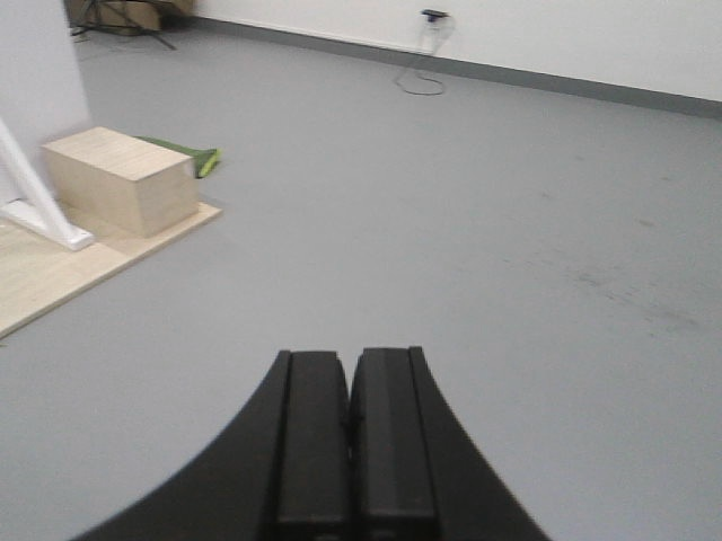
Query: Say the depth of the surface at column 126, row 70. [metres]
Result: Approx. 3.561 metres.
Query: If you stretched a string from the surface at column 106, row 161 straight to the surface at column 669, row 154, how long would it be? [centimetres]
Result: Approx. 234.6 centimetres.
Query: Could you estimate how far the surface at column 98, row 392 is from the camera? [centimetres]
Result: Approx. 127.1 centimetres.
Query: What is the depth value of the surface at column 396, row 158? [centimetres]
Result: Approx. 246.7 centimetres.
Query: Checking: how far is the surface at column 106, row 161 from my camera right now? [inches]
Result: Approx. 71.6 inches.
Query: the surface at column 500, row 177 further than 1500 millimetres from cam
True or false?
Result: True.
